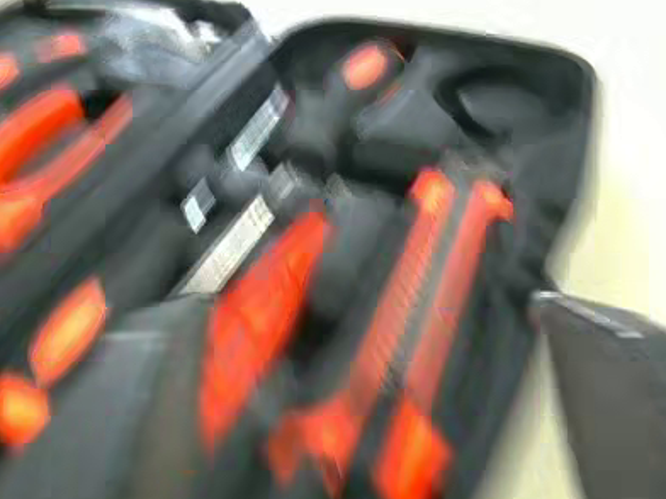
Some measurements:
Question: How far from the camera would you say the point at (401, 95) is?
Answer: 266 millimetres.

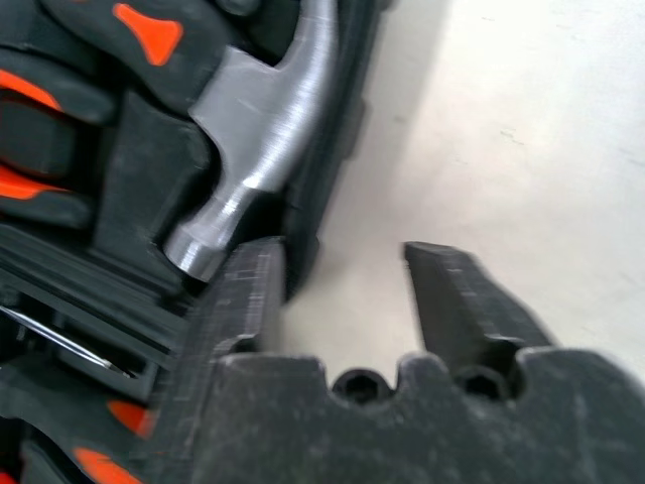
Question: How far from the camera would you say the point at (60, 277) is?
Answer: 131 millimetres.

